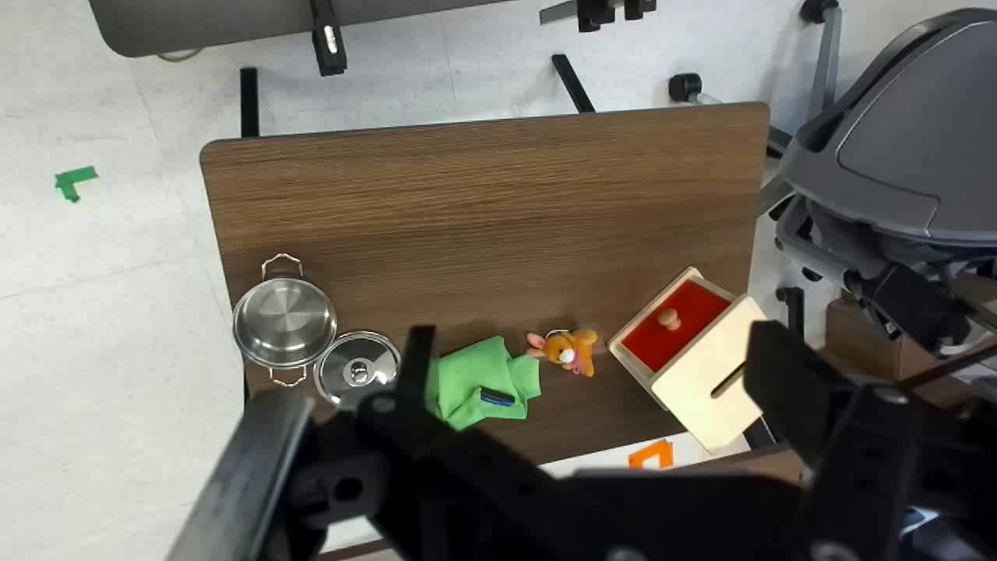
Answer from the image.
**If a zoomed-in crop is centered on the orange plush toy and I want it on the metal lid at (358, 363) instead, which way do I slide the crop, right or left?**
left

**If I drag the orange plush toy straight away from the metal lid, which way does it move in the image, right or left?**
right

